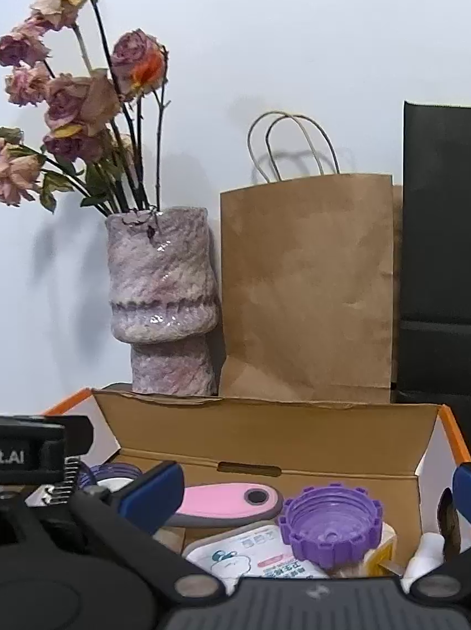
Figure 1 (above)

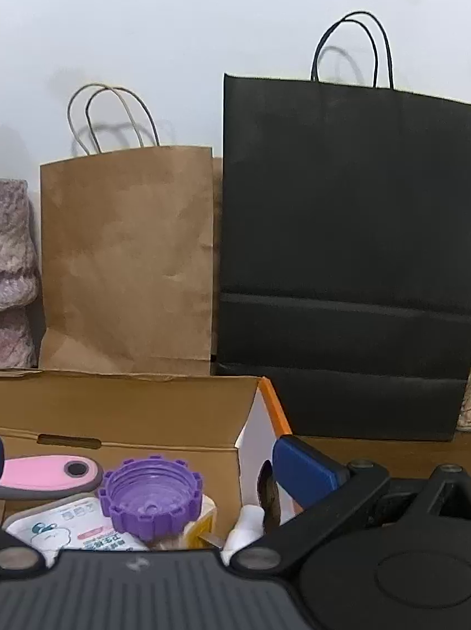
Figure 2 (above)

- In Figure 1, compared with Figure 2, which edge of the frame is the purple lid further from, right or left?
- left
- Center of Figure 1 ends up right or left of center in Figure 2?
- left
